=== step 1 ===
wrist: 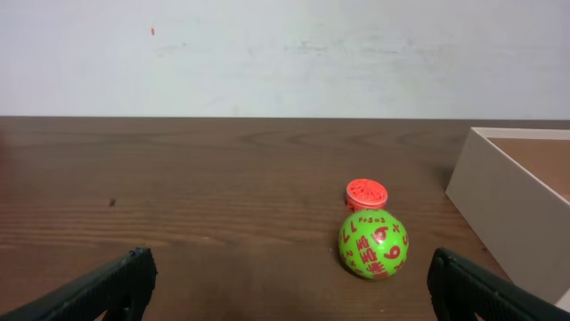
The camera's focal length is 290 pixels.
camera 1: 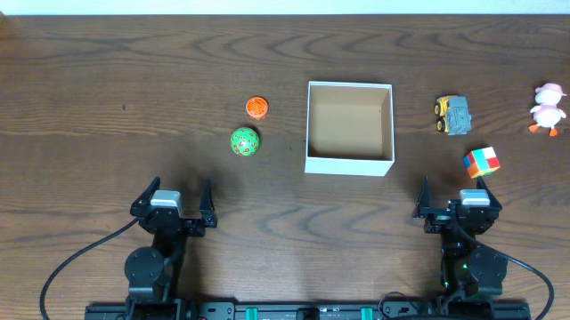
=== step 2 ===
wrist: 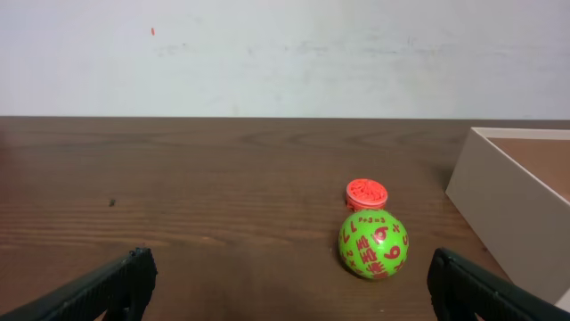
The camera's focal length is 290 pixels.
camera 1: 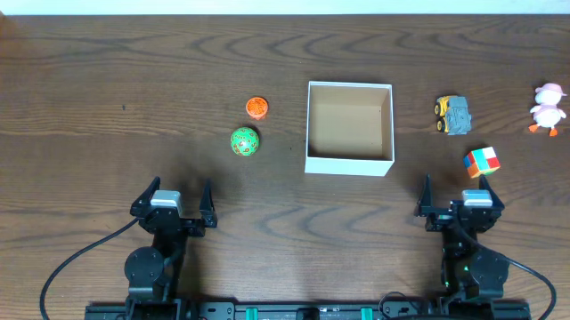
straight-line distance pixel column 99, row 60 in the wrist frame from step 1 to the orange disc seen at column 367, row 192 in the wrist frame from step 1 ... 54.4 cm.
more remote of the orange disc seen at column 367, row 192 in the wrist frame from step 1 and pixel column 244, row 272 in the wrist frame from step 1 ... The orange disc seen at column 367, row 192 in the wrist frame from step 1.
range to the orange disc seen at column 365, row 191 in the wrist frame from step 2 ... 36.8 cm.
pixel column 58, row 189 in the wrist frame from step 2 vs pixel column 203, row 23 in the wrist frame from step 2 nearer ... Pixel column 58, row 189 in the wrist frame from step 2.
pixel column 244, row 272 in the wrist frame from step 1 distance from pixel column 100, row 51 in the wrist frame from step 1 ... 50.5 cm.
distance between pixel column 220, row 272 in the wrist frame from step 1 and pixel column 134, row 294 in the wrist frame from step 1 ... 22.0 cm.
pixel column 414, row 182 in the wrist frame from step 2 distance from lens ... 43.2 cm.
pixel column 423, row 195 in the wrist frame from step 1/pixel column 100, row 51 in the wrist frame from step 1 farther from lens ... Pixel column 100, row 51 in the wrist frame from step 1.
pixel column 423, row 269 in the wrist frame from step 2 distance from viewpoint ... 30.0 cm.
